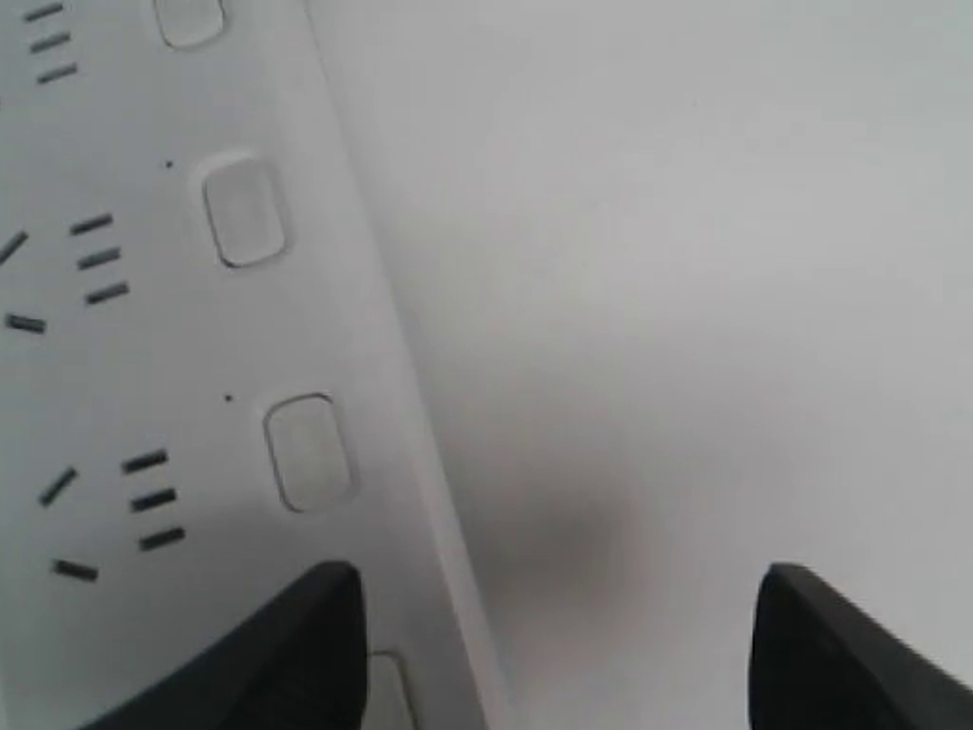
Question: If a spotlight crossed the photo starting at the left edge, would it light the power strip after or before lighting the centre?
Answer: before

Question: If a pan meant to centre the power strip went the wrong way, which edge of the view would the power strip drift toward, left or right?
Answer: left

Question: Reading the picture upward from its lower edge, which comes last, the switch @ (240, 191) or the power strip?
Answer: the switch

